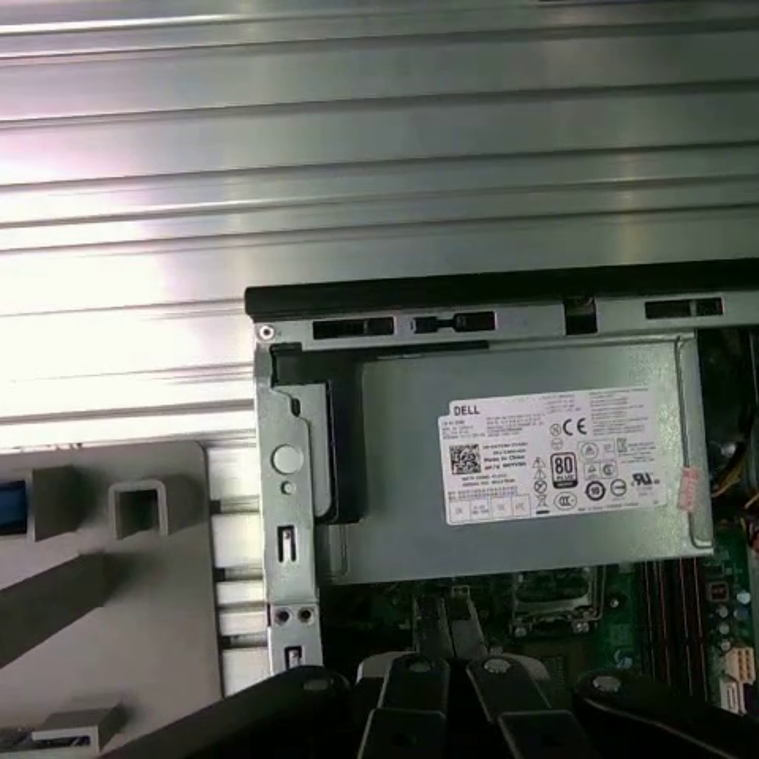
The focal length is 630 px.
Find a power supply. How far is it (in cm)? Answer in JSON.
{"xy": [528, 457], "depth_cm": 21.6}
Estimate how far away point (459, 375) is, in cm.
21.7
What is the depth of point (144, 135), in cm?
38.0
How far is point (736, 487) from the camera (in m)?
0.357
